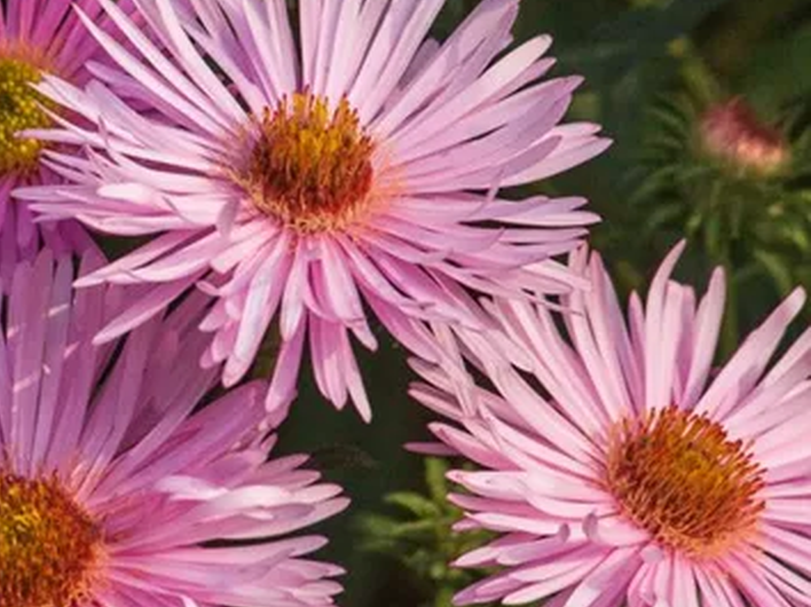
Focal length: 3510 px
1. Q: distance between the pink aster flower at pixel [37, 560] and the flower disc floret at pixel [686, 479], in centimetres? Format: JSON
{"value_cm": 4.6}
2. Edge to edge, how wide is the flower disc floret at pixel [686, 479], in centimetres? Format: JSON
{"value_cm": 1.2}
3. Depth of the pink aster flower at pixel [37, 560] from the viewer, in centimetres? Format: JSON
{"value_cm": 24.7}
